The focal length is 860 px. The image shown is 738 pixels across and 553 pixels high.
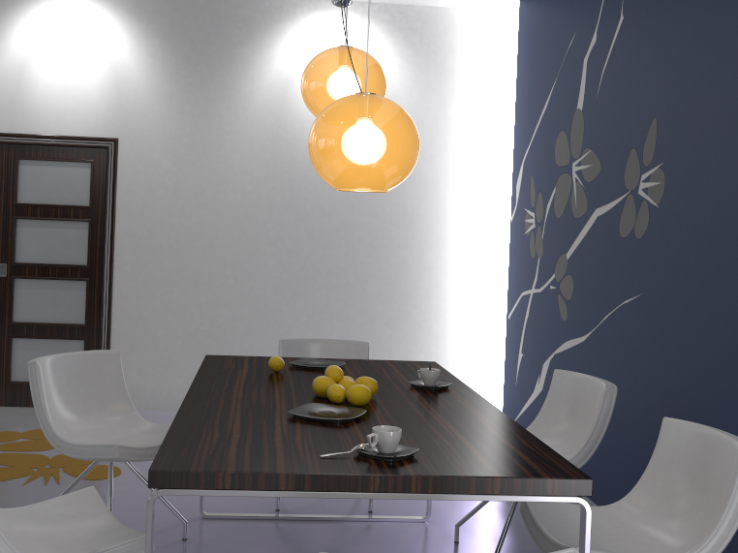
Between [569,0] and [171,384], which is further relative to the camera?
[171,384]

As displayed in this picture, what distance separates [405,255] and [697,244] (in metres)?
3.19

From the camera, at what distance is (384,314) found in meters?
6.69

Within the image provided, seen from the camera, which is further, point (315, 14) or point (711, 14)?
point (315, 14)

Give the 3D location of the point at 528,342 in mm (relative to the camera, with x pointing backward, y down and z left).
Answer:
(-5959, 448, -1087)

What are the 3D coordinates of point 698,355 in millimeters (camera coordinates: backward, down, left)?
(-3672, 329, -1374)

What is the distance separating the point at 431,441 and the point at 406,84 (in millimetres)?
4513

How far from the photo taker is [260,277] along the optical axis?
656 cm

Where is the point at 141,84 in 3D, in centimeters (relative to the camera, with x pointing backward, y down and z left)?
(-639, -145, 172)

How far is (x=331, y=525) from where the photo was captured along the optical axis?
4146mm

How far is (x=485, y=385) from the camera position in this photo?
682 cm

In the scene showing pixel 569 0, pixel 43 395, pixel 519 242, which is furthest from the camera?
pixel 519 242

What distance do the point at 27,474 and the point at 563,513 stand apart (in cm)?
310

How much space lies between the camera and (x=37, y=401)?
3591mm

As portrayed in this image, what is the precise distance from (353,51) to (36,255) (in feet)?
12.9

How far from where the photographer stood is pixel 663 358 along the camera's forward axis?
13.1ft

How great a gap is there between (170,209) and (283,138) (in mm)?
1013

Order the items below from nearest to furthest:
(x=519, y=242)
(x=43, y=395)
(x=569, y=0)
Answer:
(x=43, y=395) → (x=569, y=0) → (x=519, y=242)

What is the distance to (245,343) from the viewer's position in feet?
21.6

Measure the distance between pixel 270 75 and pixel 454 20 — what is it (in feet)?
4.91

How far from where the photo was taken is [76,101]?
6.34 metres

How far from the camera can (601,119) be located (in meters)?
4.77
